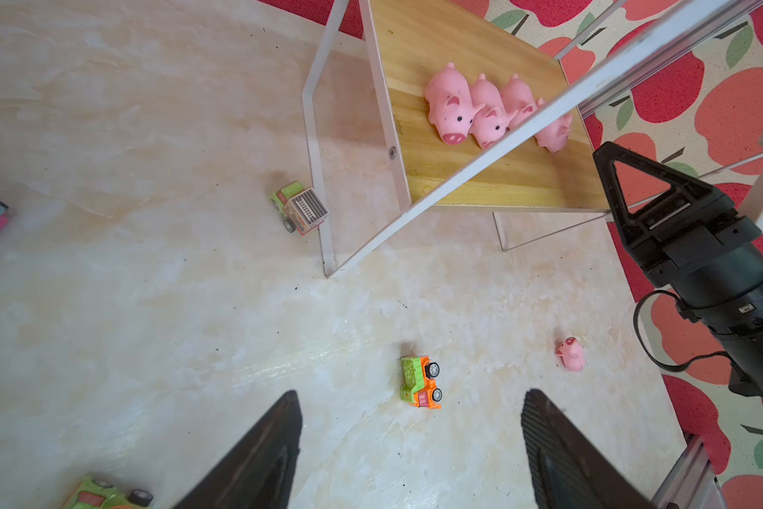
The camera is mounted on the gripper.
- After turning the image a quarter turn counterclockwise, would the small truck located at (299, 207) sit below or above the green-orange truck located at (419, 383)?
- below
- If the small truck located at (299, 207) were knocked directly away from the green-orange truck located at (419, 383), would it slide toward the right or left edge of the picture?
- left
